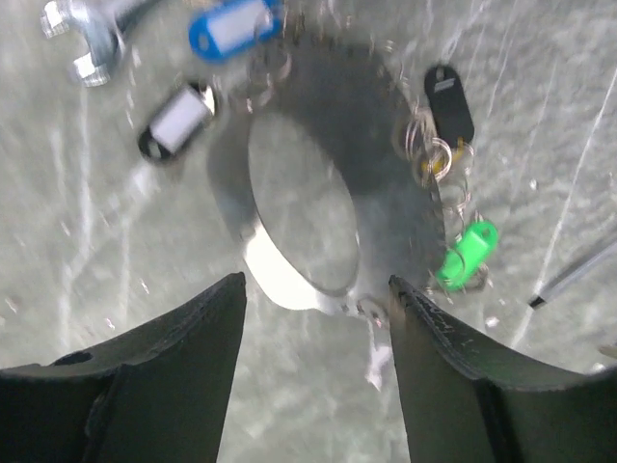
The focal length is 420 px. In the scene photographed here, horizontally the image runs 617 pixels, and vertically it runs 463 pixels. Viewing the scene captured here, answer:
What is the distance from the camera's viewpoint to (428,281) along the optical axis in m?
0.258

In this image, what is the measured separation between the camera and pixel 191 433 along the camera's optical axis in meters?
0.094

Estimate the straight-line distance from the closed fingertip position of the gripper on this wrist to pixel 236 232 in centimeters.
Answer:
9.9

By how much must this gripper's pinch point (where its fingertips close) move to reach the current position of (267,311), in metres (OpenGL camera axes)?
(-0.027, -0.029, -0.102)

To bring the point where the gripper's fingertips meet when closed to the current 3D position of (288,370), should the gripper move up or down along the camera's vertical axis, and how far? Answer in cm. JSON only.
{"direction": "down", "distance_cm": 6.9}

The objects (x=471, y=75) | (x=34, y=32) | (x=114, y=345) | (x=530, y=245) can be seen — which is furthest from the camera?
(x=530, y=245)

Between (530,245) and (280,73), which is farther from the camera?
(530,245)

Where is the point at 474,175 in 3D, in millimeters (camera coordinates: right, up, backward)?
(101, 34, -247)

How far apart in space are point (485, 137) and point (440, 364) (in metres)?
0.202

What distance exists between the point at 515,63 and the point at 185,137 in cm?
19.0

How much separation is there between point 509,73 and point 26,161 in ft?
0.867

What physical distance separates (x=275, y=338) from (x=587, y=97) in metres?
0.242

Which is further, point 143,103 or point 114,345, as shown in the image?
point 143,103

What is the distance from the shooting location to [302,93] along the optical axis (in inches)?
8.78

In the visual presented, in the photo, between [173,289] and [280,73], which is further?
[173,289]

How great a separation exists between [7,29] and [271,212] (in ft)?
0.489

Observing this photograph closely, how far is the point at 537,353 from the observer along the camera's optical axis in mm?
286

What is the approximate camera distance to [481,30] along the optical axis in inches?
8.92

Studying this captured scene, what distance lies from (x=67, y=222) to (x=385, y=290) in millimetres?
182

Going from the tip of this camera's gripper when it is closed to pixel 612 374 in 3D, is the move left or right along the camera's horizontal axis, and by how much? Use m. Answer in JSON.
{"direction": "right", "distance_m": 0.024}

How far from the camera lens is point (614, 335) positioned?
292 mm

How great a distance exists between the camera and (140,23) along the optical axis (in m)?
0.205

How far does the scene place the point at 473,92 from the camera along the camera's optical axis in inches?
9.23

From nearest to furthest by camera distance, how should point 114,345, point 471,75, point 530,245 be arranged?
point 114,345
point 471,75
point 530,245

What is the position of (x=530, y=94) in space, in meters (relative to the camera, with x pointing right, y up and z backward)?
(0.132, 0.082, -0.239)

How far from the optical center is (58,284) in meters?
0.231

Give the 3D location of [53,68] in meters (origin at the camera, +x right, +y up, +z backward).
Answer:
(-0.122, 0.078, -0.206)
